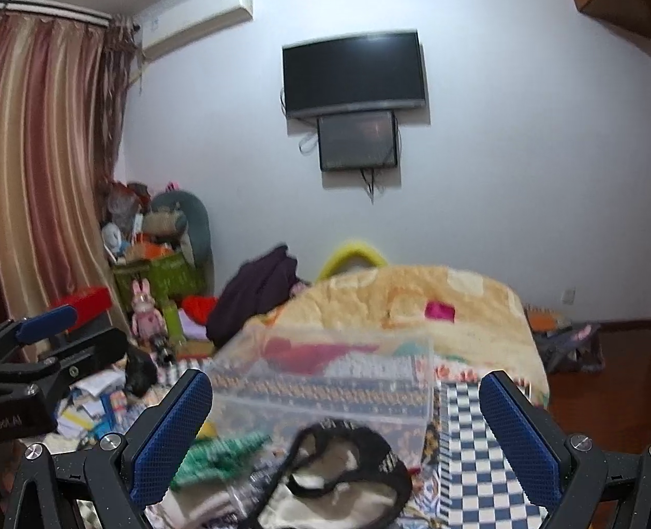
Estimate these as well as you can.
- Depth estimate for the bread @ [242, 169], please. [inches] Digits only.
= Bread not found.
